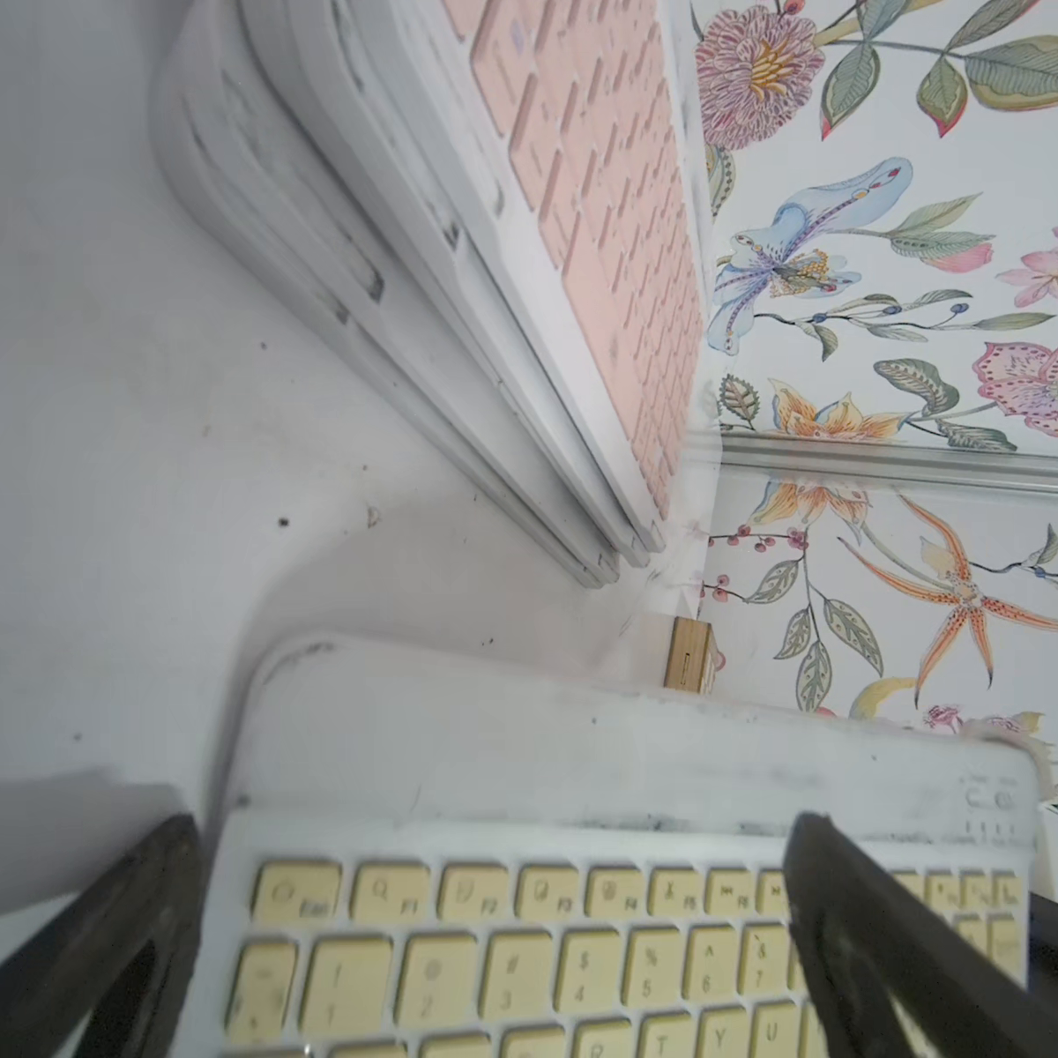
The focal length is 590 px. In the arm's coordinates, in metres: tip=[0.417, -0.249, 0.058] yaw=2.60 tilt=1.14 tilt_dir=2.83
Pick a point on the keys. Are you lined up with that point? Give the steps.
Keys: pixel (517, 981)
Spot straight below the gripper: (348, 792)
Offset right in the picture: about 0.019 m
Offset up in the picture: about -0.049 m
Picture right, in the arm's axes = (cos(yaw), sin(yaw)) = (cos(2.60), sin(2.60)) = (-0.857, 0.516)
Picture up, in the arm's axes = (-sin(yaw), cos(yaw)) = (-0.516, -0.857)
Move = offset right * picture right + offset up * picture up = 0.019 * (-0.857, 0.516) + (-0.049) * (-0.516, -0.857) = (0.009, 0.052) m
New position = tip + move = (0.417, -0.249) + (0.009, 0.052) = (0.426, -0.197) m
Distance to move = sqrt(0.009^2 + 0.052^2) = 0.053 m
Lined up (within 0.02 m)? 0.053 >= 0.02, so no
